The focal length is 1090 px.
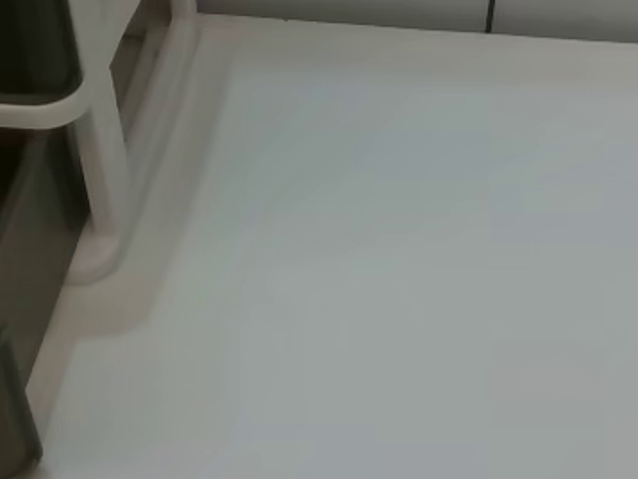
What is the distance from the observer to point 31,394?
47.0cm

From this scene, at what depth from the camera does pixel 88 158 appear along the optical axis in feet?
1.615

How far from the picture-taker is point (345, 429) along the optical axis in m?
0.460

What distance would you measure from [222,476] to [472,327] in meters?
0.139

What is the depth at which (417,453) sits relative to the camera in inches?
17.78

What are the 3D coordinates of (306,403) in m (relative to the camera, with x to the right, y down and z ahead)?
(-0.006, 0.071, 0.470)

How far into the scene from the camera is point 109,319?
502mm

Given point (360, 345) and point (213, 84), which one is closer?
point (360, 345)

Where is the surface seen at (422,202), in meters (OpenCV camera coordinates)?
(0.054, -0.019, 0.568)

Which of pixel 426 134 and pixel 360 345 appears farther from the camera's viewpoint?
pixel 426 134

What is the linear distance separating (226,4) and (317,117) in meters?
0.134

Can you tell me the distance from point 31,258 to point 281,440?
12.6 cm

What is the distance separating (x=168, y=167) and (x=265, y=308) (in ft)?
0.376

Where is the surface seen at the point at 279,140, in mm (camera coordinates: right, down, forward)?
(-21, -54, 602)

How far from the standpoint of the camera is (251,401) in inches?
18.50

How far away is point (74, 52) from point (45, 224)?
2.81 inches

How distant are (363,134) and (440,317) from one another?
14.1cm

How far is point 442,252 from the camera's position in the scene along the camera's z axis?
0.540 metres

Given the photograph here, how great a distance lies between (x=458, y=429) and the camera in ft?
1.513

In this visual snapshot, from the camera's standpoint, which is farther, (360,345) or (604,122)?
(604,122)

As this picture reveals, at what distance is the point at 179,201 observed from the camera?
56.3 cm
